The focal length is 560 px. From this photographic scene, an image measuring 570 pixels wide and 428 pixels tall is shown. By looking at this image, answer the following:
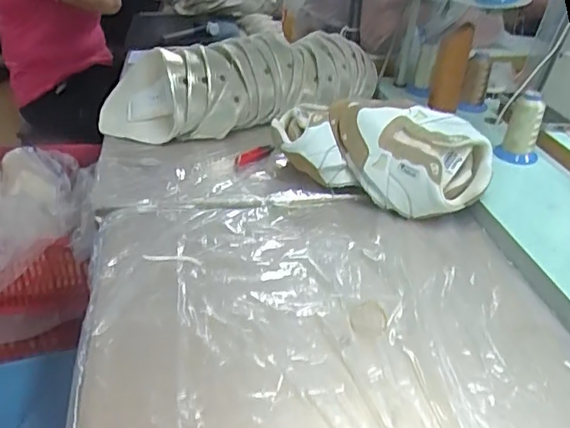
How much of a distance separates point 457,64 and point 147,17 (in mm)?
1056

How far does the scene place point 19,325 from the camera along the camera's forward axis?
1161mm

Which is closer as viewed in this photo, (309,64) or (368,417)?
(368,417)

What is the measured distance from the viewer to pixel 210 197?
84.5 centimetres

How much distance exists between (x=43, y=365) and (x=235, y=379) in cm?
45.6

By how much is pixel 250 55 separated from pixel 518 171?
0.520m

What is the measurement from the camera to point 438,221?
2.678 ft

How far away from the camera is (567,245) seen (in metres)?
1.004

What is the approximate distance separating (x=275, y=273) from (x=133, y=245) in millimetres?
192

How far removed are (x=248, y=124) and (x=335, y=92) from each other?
0.645ft

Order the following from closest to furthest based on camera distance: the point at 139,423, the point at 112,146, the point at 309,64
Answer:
the point at 139,423 < the point at 112,146 < the point at 309,64

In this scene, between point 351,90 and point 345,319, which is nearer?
point 345,319

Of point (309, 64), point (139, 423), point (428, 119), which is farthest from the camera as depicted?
point (309, 64)

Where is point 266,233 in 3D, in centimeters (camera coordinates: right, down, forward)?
(-2.6, 2.7, 78.8)

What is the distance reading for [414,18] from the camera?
117.8 centimetres

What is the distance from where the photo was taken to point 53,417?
2.619 ft

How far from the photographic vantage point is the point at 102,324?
61.7 centimetres

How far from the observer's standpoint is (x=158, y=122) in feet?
3.240

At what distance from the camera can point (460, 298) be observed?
2.226 feet

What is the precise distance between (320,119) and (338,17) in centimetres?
58.1

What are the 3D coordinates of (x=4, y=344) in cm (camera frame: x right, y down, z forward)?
(-58.7, 27.4, 118.2)

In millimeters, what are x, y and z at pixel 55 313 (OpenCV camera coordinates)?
(-472, 206, 1162)

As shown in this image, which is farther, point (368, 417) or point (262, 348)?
point (262, 348)
